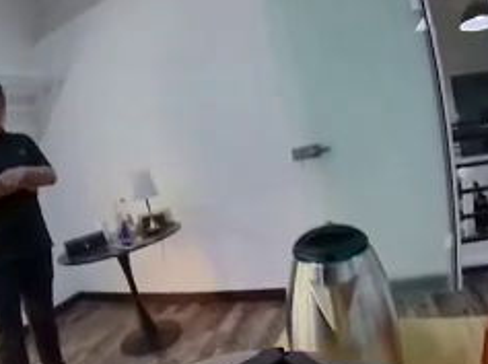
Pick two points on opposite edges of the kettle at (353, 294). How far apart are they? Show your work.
Actual size ≈ 12.2 cm
Edges: (289, 286), (391, 299)
Size in pixels = √((391 - 289)² + (299 - 286)²) = 103 px
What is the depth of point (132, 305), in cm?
249.8
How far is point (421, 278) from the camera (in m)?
1.843
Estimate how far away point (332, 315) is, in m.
0.333
